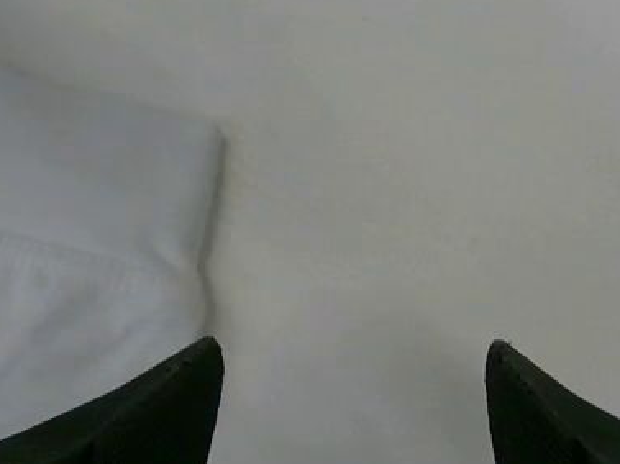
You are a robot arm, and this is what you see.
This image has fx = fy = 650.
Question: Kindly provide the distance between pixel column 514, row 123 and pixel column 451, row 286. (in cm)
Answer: approx. 7.7 cm

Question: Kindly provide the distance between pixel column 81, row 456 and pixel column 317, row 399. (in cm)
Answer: approx. 17.1 cm

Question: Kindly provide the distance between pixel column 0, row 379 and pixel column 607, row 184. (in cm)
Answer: approx. 25.6 cm

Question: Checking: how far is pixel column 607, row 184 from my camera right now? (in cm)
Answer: approx. 27.8 cm

